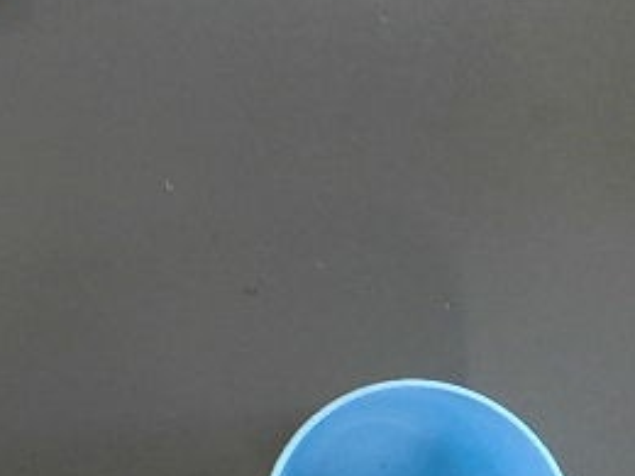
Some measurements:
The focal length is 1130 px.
The camera sees the spot at (243,164) at a depth of 37.9 cm.
The camera is separated from the spot at (565,472) by 37.5 cm.
Seen from the camera, the spot at (116,284) lies at a depth of 37.3 cm.
The picture puts the spot at (326,133) at a depth of 38.2 cm.
The spot at (255,208) lies at roughly 37.8 cm from the camera.
